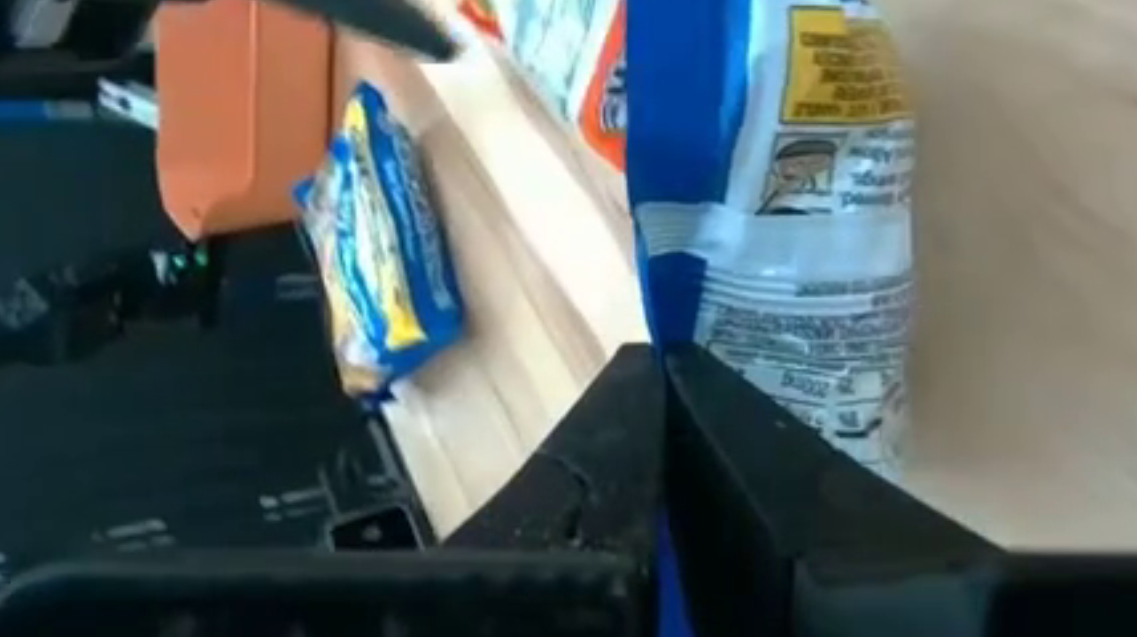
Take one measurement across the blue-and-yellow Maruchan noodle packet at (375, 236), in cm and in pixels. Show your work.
Physical size ≈ 12.8 cm
Opposite edges: (344, 116), (411, 373)
Apparent size = sqrt((411 - 344)^2 + (373 - 116)^2) = 266 px
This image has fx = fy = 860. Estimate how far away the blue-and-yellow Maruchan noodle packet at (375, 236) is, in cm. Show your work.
Distance = focal length * physical size / apparent size = 860 * 12.8 / 266 = 41.4 cm
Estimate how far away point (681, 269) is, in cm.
12.0
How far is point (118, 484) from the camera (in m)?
2.489
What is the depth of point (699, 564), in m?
0.082
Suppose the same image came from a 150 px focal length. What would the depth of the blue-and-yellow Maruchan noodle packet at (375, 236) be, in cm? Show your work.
Distance = focal length * physical size / apparent size = 150 * 12.8 / 266 = 7.2 cm
